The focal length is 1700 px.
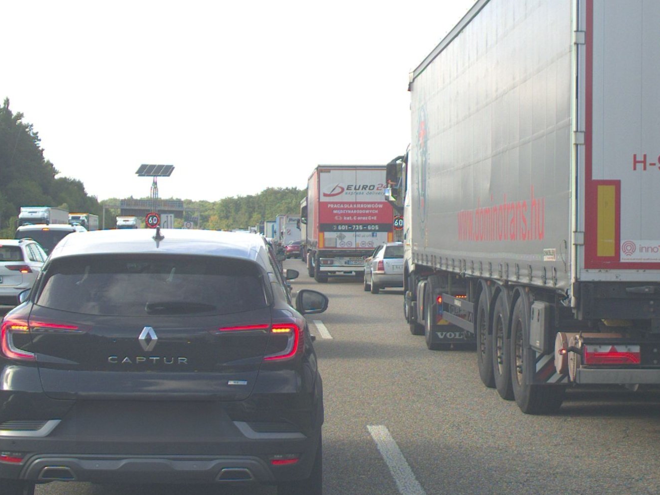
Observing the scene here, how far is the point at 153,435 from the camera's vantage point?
8325 millimetres

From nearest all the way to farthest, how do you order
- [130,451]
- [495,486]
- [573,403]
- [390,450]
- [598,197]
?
[130,451] → [495,486] → [598,197] → [390,450] → [573,403]

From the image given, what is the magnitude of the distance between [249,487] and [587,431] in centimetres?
587

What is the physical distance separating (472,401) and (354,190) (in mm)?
40546

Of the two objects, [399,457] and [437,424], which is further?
[437,424]

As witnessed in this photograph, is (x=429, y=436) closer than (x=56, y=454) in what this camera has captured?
No

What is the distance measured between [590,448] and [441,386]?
4.95m

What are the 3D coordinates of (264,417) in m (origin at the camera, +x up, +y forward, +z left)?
(-0.83, 8.36, 0.32)

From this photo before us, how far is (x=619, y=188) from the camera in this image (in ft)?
38.4

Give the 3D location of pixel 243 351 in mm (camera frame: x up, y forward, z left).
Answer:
(-510, 8414, 430)

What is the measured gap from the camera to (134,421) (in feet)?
27.5

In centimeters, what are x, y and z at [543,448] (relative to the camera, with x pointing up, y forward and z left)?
(-149, 1273, -160)

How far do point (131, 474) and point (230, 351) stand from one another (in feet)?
2.54

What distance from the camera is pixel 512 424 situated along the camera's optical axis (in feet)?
46.2

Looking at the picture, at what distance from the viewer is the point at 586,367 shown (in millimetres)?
12378

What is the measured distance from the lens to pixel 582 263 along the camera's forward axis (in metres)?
12.0

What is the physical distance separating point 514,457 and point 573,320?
3.45ft

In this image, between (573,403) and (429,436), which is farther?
(573,403)

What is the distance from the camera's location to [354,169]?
56477mm

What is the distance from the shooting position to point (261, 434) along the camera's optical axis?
8.40 metres

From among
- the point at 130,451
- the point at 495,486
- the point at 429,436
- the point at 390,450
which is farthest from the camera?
the point at 429,436

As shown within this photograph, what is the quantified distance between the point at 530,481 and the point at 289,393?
3074 millimetres

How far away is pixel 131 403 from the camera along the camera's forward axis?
8.33m
